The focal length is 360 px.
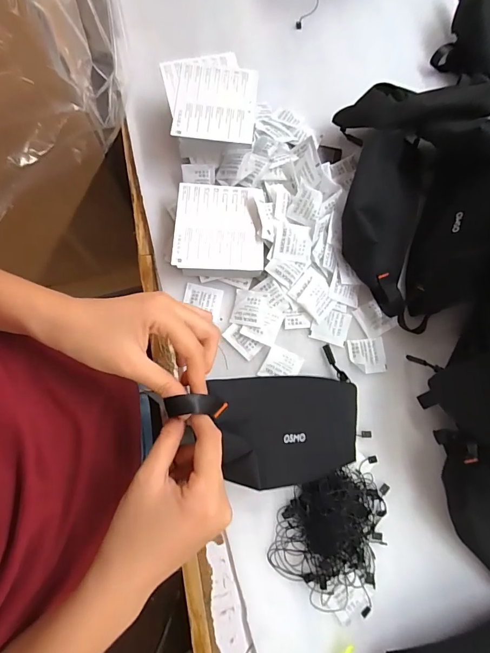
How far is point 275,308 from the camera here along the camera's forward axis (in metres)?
0.413

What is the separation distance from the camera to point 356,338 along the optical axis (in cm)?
41.8

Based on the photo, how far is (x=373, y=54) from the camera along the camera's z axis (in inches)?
20.83

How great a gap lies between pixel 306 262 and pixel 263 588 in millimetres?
343

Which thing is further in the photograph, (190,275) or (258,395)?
(190,275)

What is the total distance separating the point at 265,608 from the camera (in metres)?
0.352

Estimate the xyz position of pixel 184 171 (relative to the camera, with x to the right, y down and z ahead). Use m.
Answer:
(-0.075, -0.192, 0.443)

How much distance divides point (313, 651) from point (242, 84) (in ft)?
2.007

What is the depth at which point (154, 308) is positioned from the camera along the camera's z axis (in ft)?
0.840

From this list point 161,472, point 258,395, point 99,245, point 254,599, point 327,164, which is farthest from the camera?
point 99,245

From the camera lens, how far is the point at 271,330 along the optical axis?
15.99 inches

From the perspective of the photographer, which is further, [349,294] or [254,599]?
[349,294]

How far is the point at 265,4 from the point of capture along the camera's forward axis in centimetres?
55.9

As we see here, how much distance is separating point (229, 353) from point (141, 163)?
0.270 meters

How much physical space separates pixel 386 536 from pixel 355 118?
0.494 meters

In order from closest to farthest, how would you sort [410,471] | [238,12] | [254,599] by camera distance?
[254,599]
[410,471]
[238,12]

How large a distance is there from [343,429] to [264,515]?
120 millimetres

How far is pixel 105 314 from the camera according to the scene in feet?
0.835

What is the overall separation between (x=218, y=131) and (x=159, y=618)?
0.777 m

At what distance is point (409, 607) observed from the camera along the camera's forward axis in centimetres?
35.8

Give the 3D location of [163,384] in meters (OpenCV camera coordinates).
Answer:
(-0.060, 0.043, 0.263)

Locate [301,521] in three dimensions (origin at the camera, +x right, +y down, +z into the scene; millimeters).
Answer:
(57, 198, 364)
